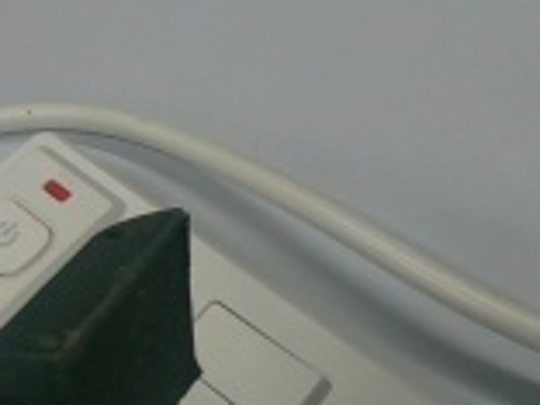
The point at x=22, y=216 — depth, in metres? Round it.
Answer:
0.17 metres
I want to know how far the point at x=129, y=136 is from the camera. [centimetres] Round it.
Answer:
20 centimetres
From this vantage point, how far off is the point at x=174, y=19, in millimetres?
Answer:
231 millimetres
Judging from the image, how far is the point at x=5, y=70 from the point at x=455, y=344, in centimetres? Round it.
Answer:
15 centimetres
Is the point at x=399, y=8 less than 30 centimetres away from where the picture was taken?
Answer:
yes
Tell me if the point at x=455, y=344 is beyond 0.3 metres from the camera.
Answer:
no
